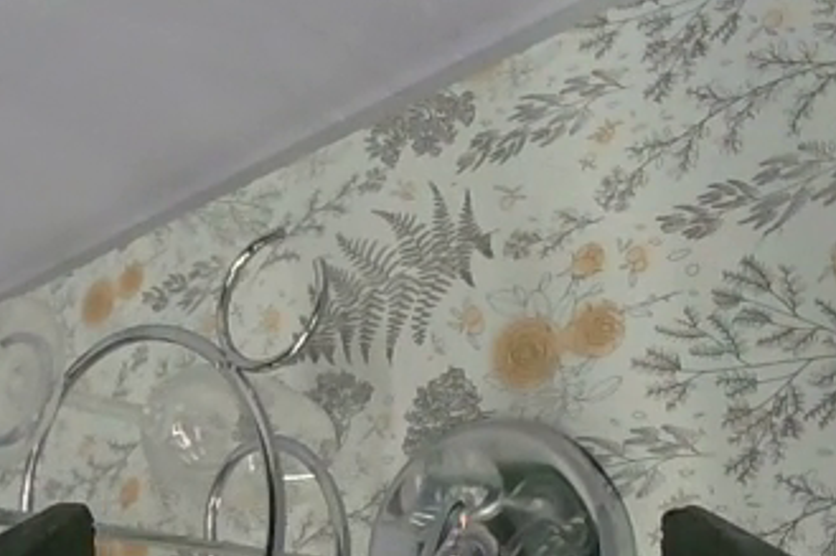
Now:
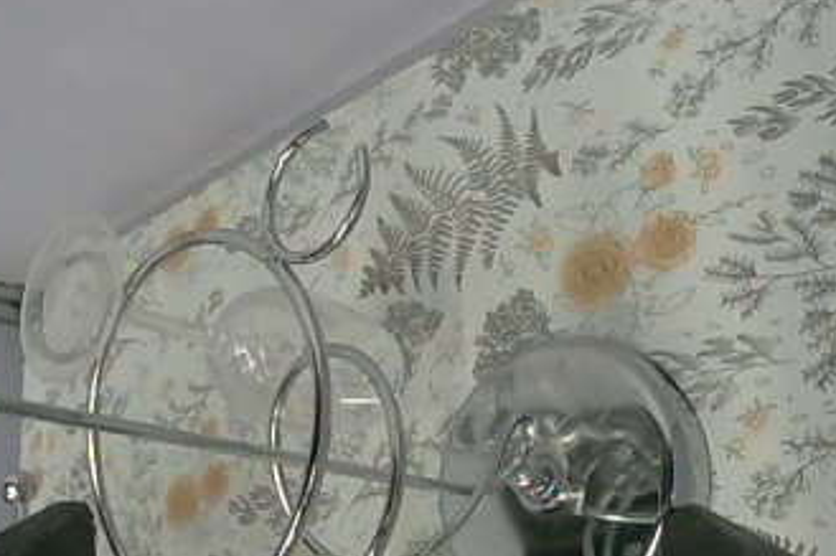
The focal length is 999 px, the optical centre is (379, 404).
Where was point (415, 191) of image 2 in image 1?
[347, 262]
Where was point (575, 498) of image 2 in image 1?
out of view
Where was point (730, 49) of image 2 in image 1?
[658, 148]
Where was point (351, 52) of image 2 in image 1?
[286, 119]
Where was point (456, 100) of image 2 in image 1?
[390, 175]
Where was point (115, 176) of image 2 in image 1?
[38, 226]
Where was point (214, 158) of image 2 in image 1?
[141, 213]
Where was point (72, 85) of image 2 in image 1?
out of view
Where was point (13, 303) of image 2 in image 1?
out of view
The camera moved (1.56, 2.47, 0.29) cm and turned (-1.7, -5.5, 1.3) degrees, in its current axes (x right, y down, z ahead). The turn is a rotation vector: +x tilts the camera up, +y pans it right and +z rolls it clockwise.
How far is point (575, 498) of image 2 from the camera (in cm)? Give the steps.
Match in image 1: out of view, so can't triangulate
Depth ≈ 47.7 cm
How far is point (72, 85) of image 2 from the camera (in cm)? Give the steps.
Match in image 1: out of view, so can't triangulate
Depth ≈ 66.5 cm
